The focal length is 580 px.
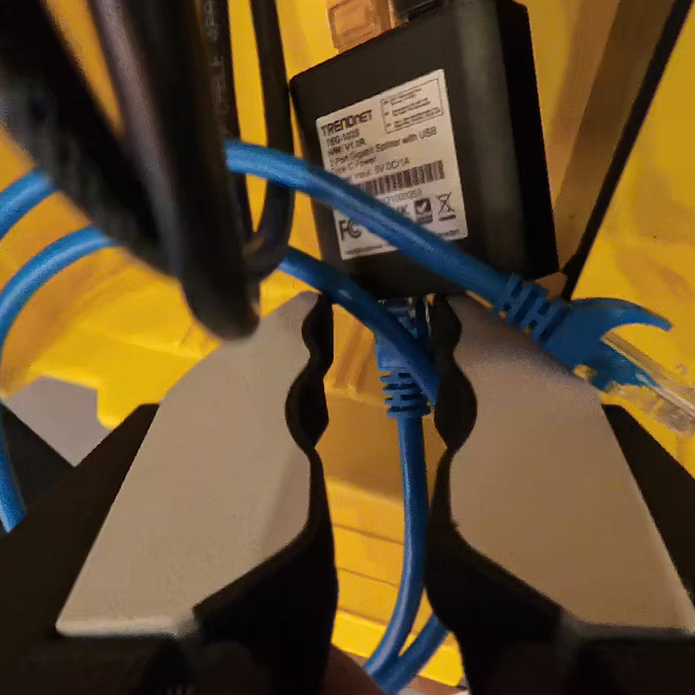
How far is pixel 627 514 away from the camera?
0.237 feet

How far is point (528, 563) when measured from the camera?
0.067m

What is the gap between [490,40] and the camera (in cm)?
9.6

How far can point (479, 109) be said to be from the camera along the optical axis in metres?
0.100

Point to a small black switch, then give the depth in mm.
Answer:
(497, 117), 99 mm

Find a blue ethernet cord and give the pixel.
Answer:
(399,384)

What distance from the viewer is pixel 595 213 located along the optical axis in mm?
90

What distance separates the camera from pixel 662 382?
0.101 metres

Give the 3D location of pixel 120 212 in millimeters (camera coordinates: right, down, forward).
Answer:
(-20, -12, 52)

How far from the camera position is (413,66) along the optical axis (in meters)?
0.104

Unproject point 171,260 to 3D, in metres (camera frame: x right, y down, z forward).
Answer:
(-0.016, -0.008, 0.056)

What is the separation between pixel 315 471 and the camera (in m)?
0.081
